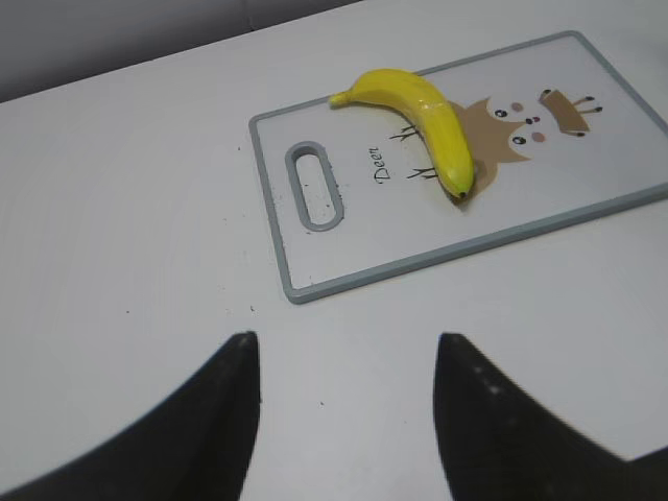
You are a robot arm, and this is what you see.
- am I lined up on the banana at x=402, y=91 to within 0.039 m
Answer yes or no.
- no
